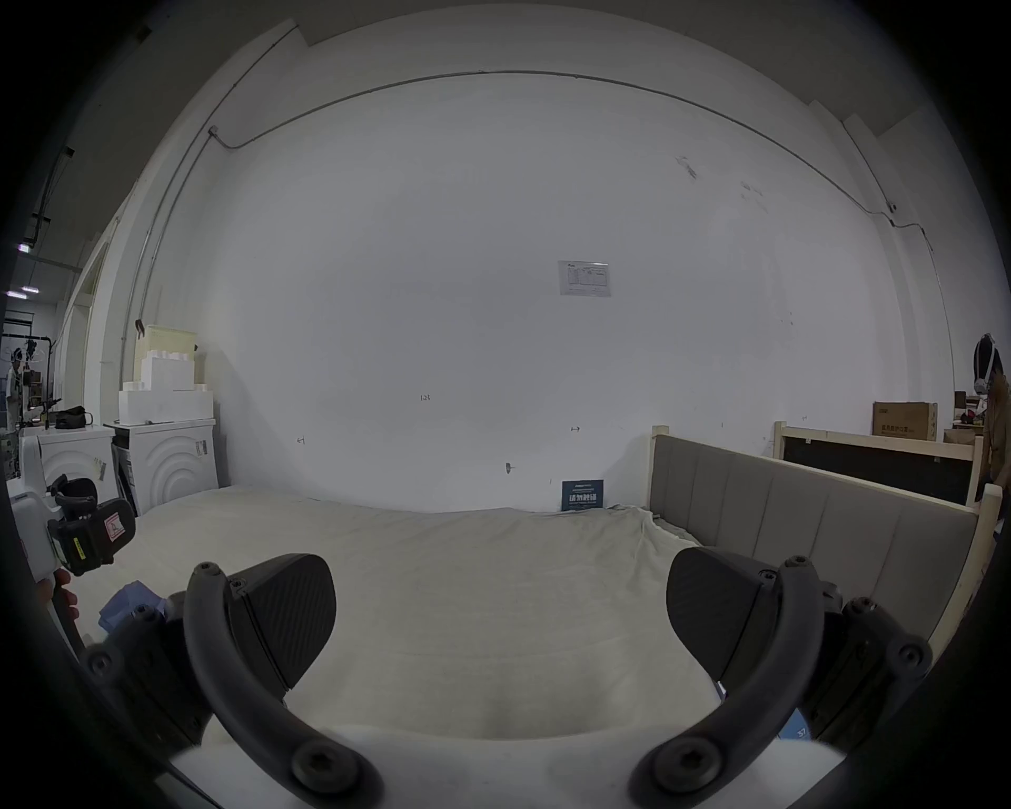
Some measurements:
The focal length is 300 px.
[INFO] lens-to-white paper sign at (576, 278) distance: 46 inches
